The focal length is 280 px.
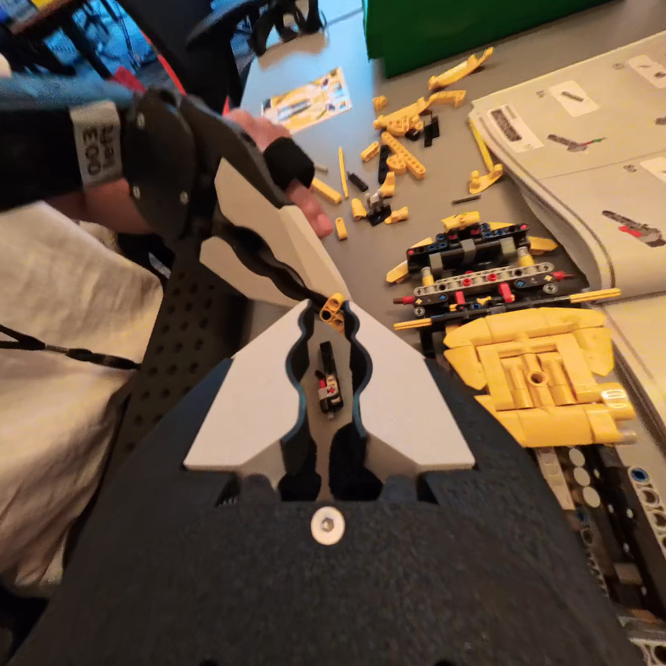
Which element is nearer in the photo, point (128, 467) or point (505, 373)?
point (128, 467)

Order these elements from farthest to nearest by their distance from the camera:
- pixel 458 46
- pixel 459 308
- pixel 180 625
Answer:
pixel 458 46
pixel 459 308
pixel 180 625

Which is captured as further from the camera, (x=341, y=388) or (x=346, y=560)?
(x=341, y=388)

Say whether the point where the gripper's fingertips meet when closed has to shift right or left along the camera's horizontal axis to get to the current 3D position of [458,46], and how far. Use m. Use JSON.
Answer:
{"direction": "right", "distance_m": 0.155}

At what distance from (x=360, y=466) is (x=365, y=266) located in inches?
6.62

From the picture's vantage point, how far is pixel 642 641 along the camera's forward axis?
0.101m

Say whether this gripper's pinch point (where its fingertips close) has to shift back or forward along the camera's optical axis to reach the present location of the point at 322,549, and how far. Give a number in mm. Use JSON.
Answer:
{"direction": "back", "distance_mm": 106}

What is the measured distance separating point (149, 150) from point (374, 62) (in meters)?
0.412

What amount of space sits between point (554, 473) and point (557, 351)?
0.055m

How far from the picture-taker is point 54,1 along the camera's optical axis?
6.398 ft

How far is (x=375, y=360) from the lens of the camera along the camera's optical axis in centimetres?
9.4

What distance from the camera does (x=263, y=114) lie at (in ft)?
1.425

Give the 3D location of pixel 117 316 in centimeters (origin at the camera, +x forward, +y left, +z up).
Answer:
(29.9, 23.1, 1.8)

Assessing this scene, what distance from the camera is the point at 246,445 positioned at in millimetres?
67

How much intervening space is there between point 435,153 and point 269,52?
47.2cm

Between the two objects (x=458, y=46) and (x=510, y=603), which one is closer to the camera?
(x=510, y=603)

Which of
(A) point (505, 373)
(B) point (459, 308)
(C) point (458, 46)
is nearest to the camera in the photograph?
(A) point (505, 373)

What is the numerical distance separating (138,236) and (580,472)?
1.755ft

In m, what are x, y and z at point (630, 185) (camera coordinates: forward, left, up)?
(0.202, -0.214, 0.106)

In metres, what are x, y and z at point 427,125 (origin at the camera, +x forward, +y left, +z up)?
(0.308, -0.104, 0.229)

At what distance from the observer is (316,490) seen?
0.628ft

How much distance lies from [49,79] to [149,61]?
453.8cm

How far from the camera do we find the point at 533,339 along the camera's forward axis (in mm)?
132

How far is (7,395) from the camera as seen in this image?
8.30 inches

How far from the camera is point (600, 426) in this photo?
11.1 cm

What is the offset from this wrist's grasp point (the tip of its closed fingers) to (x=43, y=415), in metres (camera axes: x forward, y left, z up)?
(0.068, 0.228, -0.080)

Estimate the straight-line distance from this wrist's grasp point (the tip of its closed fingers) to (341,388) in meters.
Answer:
0.088
